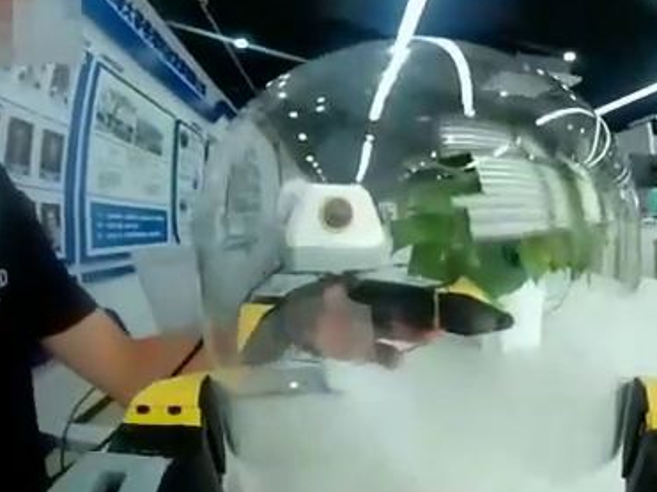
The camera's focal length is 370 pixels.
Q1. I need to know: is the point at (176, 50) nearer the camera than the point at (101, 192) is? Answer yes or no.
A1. No

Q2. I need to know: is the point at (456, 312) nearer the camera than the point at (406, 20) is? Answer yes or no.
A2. Yes

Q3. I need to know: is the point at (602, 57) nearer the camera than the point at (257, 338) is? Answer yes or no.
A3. No

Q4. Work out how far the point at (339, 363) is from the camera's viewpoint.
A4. 8 cm

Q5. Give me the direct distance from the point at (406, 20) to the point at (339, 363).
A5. 315 cm

